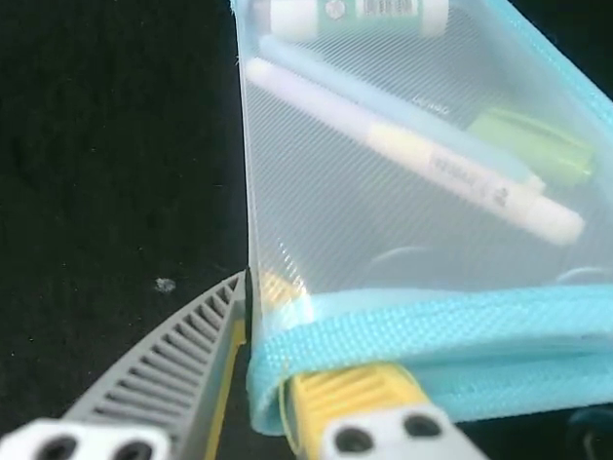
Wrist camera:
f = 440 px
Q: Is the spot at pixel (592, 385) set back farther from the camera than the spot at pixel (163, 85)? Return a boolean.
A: false
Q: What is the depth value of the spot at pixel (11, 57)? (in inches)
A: 11.5
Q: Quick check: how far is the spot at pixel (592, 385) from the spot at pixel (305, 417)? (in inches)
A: 2.9
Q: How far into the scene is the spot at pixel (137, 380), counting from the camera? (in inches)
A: 3.6
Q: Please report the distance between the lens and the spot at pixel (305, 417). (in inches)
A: 3.4
